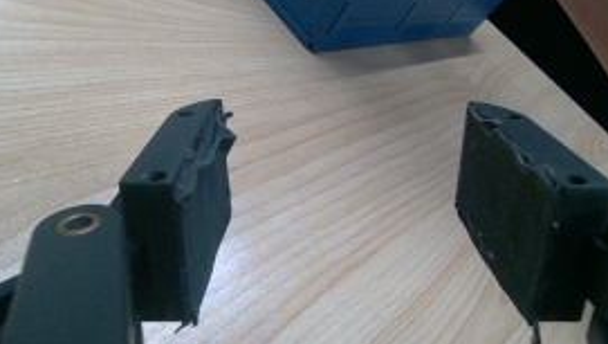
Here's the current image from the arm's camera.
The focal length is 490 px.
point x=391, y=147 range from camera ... 283 millimetres
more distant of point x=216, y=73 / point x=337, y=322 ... point x=216, y=73
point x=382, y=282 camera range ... 213 millimetres
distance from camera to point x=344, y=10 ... 286 millimetres
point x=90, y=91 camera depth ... 199 millimetres
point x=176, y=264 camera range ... 81 millimetres
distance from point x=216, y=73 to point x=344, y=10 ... 92 millimetres
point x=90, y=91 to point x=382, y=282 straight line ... 146 millimetres
